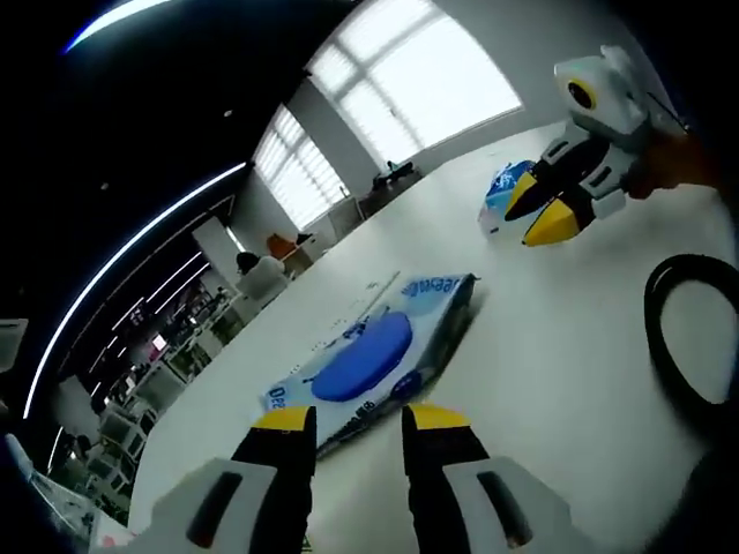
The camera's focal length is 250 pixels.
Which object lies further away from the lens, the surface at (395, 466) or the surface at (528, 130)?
The surface at (528, 130).
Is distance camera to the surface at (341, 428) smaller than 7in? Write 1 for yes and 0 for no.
1
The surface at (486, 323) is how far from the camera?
About 6.9in.
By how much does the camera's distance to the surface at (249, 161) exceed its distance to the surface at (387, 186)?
About 59.8in.
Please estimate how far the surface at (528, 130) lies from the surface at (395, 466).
About 65.0in.
